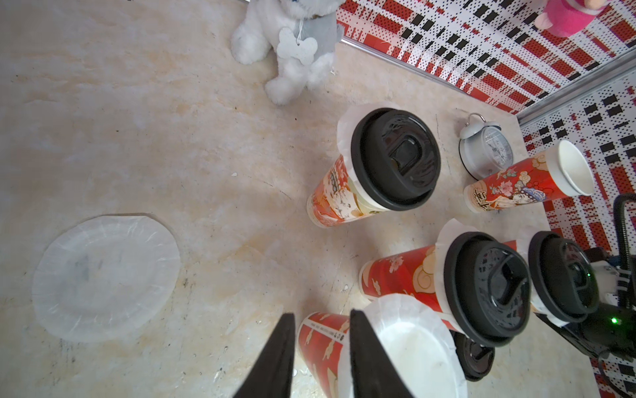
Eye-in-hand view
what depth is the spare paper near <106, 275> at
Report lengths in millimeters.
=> That's 233 mm.
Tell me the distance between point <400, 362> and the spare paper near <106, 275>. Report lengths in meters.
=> Roughly 0.291 m.
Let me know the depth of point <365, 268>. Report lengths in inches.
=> It's 13.2 in away.
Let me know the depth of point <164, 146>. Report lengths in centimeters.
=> That's 28.9 cm.
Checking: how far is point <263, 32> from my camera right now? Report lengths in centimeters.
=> Point <263, 32> sits about 32.9 cm away.
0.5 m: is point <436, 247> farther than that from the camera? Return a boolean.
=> false
